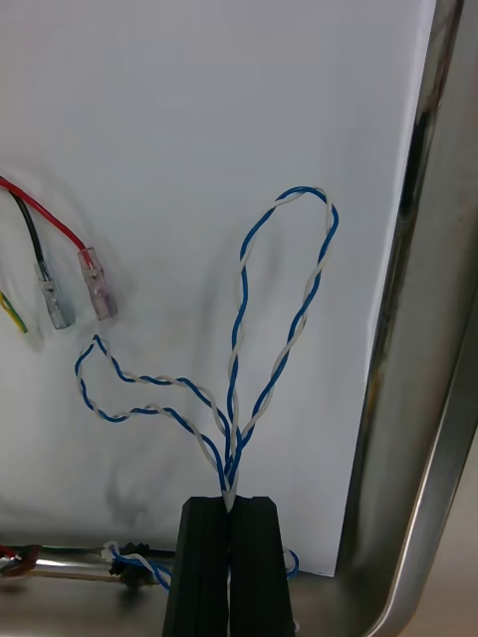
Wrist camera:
The distance from the camera to the spot at pixel [293, 484] exceeds that to the spot at pixel [257, 163] by 3.6 centimetres.
The distance between the lens and the spot at pixel [42, 146] is 11.3 centimetres.
From the spot at pixel [452, 540] to the spot at pixel [42, 146] it is 21.5 centimetres.
The straight-line distance between the spot at pixel [233, 276] and the spot at pixel [350, 64] is 6.7 centimetres.
The camera is separated from the spot at pixel [350, 64] by 10.6 centimetres.
Measured from the camera, the spot at pixel [321, 273] is 12.4 centimetres away.
